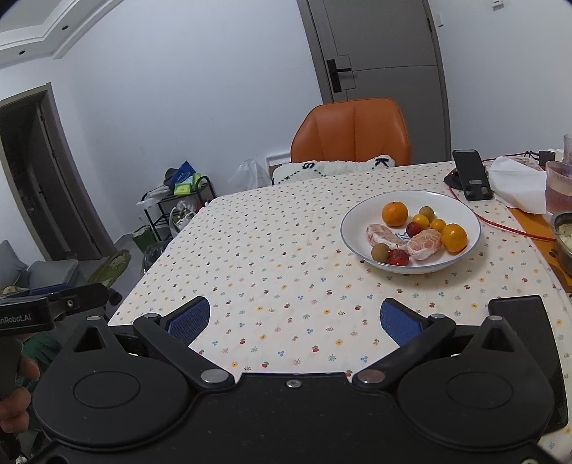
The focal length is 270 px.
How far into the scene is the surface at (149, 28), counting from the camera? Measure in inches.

Around 54 in

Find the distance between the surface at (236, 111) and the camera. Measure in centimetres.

Around 174 cm

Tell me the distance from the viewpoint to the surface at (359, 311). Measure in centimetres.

Around 29 cm

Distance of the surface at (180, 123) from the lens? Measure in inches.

Around 72 in

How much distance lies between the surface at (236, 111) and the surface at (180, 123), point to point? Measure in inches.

Around 19 in

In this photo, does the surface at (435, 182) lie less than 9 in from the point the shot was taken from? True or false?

False

